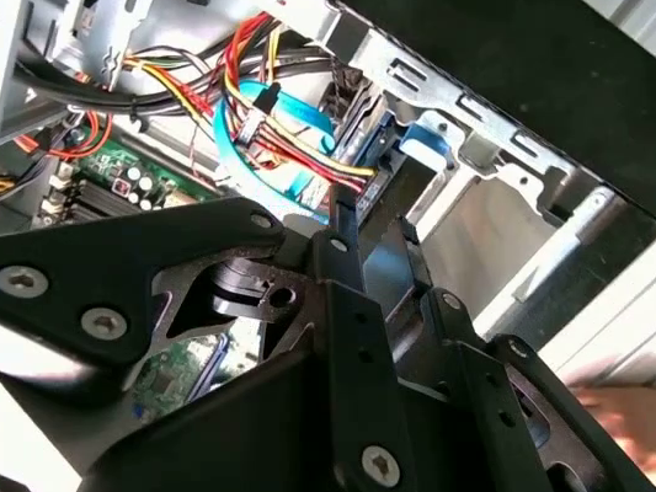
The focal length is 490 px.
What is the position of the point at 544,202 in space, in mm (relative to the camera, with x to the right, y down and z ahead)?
(78, -16, 173)

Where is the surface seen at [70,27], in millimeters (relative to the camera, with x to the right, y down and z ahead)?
(-133, -113, 256)

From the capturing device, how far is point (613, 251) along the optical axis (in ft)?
0.55

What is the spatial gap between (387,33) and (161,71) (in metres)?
0.15

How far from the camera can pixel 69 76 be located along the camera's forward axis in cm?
25.5

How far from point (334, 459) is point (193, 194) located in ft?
1.00

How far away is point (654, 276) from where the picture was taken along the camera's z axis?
37.0 cm

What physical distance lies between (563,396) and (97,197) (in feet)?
1.06

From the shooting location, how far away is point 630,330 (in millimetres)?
393

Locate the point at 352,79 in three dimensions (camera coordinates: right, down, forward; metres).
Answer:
(0.014, -0.094, 0.277)

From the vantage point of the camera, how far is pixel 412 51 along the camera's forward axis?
0.14 meters

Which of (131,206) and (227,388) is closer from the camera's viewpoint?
(227,388)

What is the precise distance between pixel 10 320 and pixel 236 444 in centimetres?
3.4

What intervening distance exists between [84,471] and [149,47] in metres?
0.31

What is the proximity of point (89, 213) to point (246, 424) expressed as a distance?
0.32 m

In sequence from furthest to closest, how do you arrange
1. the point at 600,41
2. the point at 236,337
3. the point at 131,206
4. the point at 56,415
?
the point at 236,337
the point at 131,206
the point at 600,41
the point at 56,415

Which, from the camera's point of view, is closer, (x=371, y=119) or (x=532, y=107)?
(x=532, y=107)

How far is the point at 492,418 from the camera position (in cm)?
8.2

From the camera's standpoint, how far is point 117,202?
13.43 inches

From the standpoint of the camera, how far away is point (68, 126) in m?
0.31

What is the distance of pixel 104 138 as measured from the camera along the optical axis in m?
0.31

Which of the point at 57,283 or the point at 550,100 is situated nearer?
the point at 57,283

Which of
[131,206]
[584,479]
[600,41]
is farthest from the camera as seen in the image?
[131,206]
